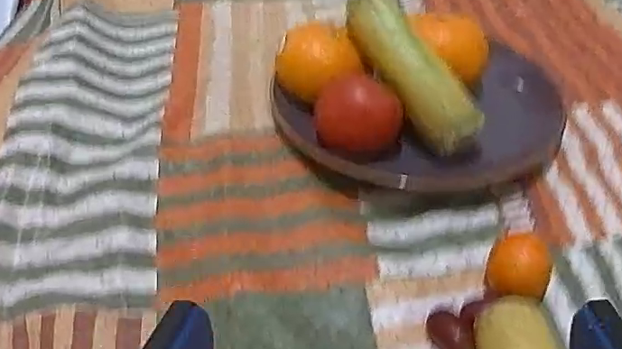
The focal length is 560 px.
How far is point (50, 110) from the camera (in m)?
0.315
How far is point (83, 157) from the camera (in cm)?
31.1
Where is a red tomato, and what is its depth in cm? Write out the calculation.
Location: (357, 114)
Edges: (313, 122), (404, 110)
Size in the image = sqrt((404 - 313)^2 + (122 - 110)^2) = 92 px
Real size ≈ 5.1 cm
Distance from the camera = focal length * real size / size in the image = 560 * 5.1 / 92 = 31.0 cm
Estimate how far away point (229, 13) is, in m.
0.457
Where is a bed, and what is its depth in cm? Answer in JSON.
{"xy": [76, 141], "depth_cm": 31.5}
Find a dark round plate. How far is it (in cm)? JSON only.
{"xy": [518, 131], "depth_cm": 35.0}
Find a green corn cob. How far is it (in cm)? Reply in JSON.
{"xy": [413, 82], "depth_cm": 31.5}
